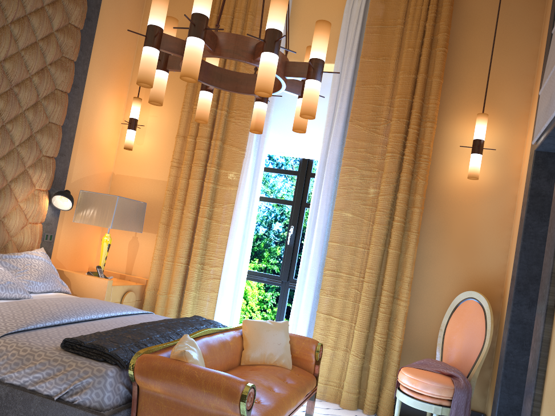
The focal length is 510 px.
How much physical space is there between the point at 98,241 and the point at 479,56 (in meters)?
4.08

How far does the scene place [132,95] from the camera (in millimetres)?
5400

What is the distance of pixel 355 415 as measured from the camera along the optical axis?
3996 millimetres

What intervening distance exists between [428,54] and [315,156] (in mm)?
1361

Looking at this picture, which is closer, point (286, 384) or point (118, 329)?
point (118, 329)

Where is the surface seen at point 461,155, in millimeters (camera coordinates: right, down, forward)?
(1568, -448, 4311)

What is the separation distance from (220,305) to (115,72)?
2.60 meters

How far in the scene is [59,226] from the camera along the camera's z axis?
4723 millimetres

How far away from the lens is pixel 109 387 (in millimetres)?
2344

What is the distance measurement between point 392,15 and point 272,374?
322cm

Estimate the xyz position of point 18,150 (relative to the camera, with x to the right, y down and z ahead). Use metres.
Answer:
(-2.08, -0.46, 4.08)

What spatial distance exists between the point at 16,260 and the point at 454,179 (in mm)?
3642

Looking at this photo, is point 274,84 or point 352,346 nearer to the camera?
point 274,84

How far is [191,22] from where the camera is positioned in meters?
2.42

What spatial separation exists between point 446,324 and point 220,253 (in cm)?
207

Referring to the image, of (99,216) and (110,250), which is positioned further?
(110,250)

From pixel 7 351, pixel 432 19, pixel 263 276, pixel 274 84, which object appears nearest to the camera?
pixel 7 351

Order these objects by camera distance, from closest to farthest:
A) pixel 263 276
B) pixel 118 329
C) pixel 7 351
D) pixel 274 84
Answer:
pixel 7 351
pixel 118 329
pixel 274 84
pixel 263 276

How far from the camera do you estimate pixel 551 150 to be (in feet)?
10.9

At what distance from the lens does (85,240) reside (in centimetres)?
509

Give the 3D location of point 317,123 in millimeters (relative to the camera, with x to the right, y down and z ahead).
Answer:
(391, -829, 4971)

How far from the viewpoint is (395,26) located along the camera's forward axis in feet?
14.7

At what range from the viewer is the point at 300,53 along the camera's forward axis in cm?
488
